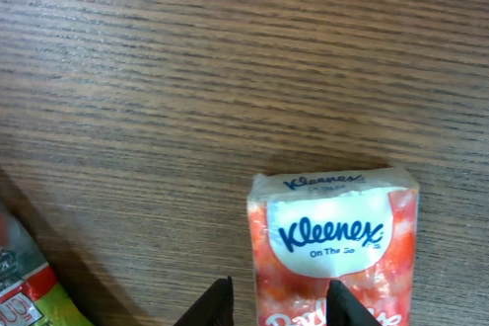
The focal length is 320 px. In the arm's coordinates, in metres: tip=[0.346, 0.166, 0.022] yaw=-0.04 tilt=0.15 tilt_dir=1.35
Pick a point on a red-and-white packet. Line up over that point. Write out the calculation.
Red-and-white packet: pixel (332, 218)
Spot straight below the gripper: (279, 288)
Offset right in the picture ≈ 0.015 m
Offset up in the picture ≈ 0.023 m
Picture right, in the arm's axes = (cos(yaw), sin(yaw)) = (cos(-0.04), sin(-0.04)) = (0.999, -0.040)
Picture up, in the arm's axes = (-sin(yaw), cos(yaw)) = (0.040, 0.999)
Move = offset right × picture right + offset up × picture up = 0.015 × (0.999, -0.040) + 0.023 × (0.040, 0.999) = (0.016, 0.022) m
New position = tip + move = (0.346, 0.166) + (0.016, 0.022) = (0.362, 0.188) m
Distance to move = √(0.016² + 0.022²) = 0.027 m
Lined up before the move (within 0.02 m)? 0.027 ≥ 0.02, so no
